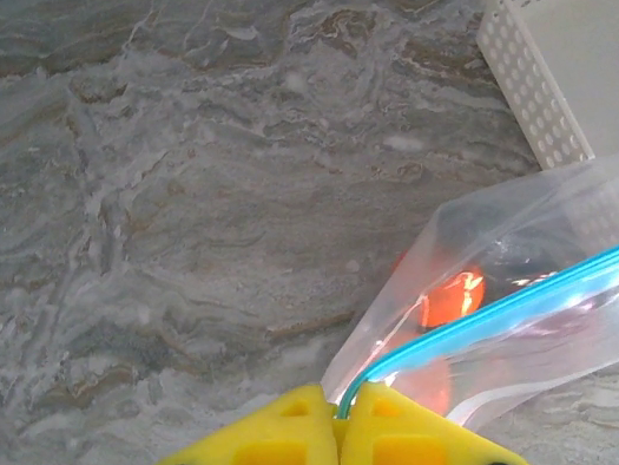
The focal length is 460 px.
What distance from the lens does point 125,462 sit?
0.37 metres

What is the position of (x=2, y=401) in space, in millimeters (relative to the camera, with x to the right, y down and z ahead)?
(-252, 139, 385)

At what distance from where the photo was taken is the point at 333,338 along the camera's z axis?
37.1cm

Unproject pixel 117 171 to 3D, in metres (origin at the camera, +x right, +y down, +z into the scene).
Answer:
(-0.169, -0.053, 0.413)

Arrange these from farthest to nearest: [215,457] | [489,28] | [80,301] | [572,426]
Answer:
[80,301] > [489,28] > [572,426] > [215,457]

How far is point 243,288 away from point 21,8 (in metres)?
0.35

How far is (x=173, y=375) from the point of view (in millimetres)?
377

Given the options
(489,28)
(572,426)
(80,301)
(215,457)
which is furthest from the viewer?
(80,301)

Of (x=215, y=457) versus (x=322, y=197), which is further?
(x=322, y=197)

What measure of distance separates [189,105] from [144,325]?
7.67 inches

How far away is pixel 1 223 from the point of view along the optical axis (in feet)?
1.36

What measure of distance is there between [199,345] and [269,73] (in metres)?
0.24

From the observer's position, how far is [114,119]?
1.387 feet

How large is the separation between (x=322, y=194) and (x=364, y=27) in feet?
0.52

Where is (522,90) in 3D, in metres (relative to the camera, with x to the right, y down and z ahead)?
(0.166, -0.111, 0.353)

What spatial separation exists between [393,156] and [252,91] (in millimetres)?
138

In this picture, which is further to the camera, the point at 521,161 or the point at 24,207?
the point at 24,207

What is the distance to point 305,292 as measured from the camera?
38.0cm

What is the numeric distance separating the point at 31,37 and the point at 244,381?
0.38 meters

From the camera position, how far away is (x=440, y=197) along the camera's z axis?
38.4 cm

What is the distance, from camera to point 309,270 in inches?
15.07

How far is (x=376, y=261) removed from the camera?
1.244ft

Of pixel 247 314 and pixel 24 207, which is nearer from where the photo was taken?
pixel 247 314
